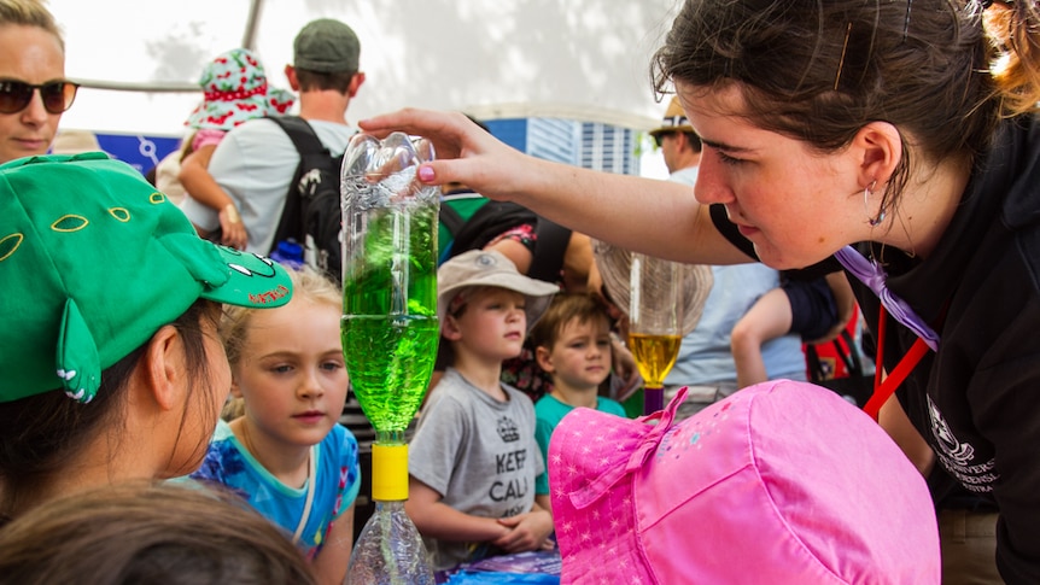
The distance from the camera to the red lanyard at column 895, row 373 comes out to one hundred twenty-eight centimetres.
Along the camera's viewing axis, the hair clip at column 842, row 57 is one hundred seventeen centimetres out.
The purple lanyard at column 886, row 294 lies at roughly one hundred twenty-seven centimetres from the camera.
